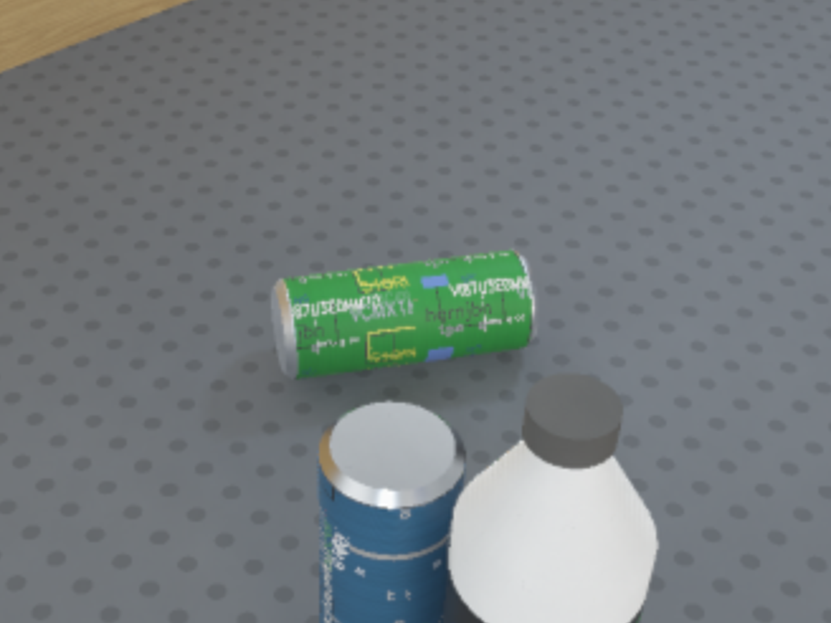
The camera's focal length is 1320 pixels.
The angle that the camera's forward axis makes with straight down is 51 deg.
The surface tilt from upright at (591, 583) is 30 deg.
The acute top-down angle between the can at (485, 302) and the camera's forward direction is 74 deg.
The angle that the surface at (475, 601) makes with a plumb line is 0 deg.
